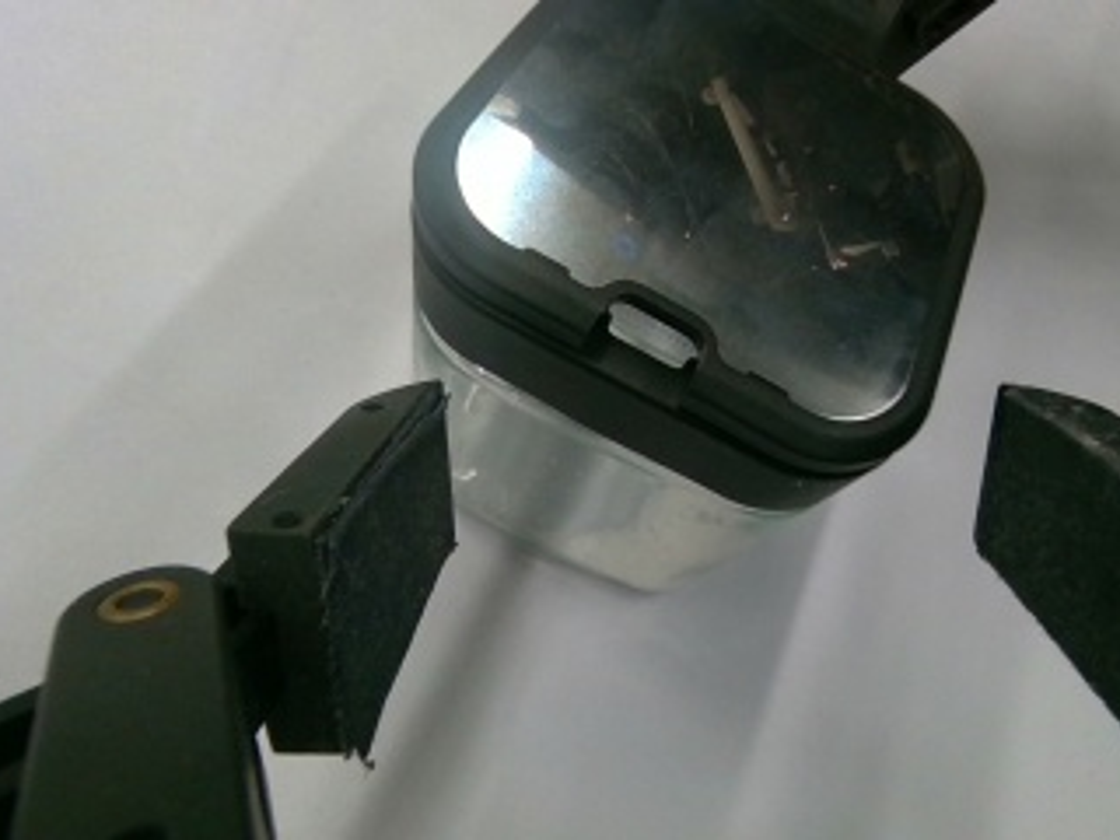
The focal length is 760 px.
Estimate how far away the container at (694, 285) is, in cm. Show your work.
Physical size ≈ 7.6 cm
Edge pixels: (414, 295), (957, 295)
Size in pixels = 957 - 414 = 543 px
Depth = focal length * physical size / size in pixels = 760 * 7.6 / 543 = 10.6 cm
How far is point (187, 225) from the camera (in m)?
0.17
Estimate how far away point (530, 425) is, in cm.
11.0
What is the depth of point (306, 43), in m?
0.20
